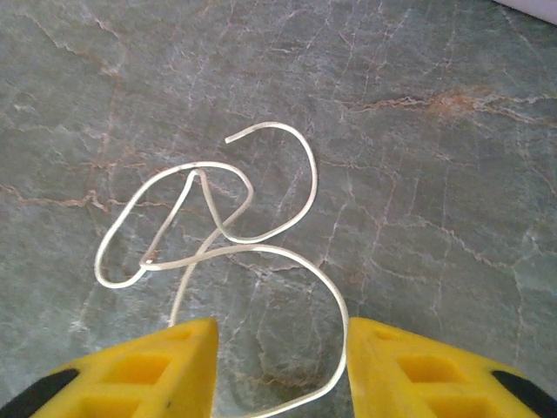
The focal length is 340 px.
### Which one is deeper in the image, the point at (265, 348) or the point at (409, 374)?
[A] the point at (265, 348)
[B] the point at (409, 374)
[A] the point at (265, 348)

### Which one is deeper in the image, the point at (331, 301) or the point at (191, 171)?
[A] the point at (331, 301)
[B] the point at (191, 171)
[B] the point at (191, 171)

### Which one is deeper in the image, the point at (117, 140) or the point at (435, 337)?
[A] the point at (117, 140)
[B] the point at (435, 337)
[A] the point at (117, 140)

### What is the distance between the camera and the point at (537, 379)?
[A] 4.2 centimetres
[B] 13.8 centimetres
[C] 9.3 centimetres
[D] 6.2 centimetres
[C] 9.3 centimetres

